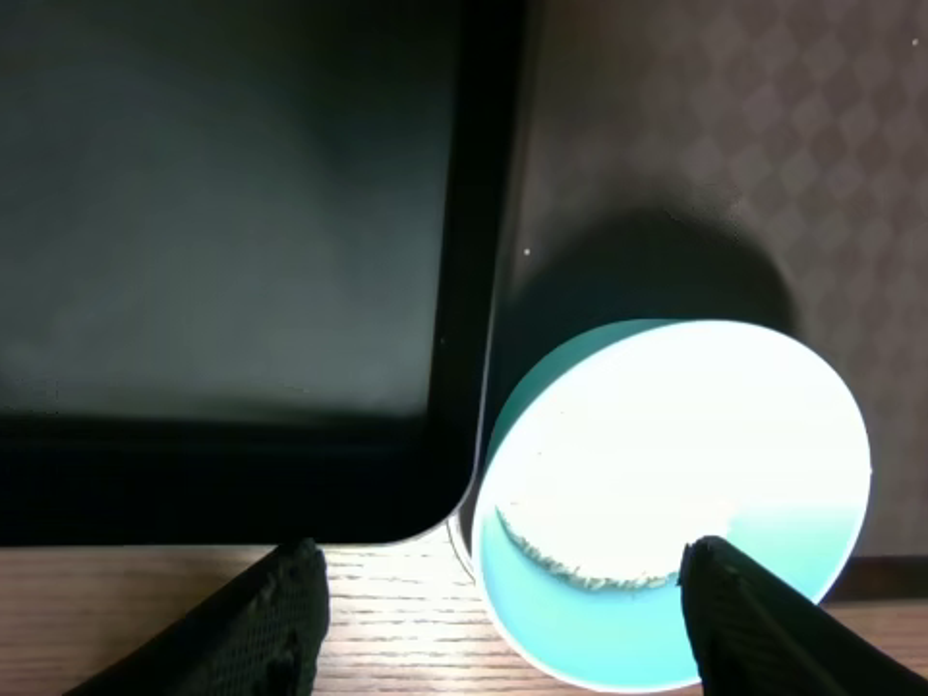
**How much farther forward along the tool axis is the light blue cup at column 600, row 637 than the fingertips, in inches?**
2.8

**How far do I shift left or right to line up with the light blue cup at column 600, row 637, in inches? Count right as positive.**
1.3

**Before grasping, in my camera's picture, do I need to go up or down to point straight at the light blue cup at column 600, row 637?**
down

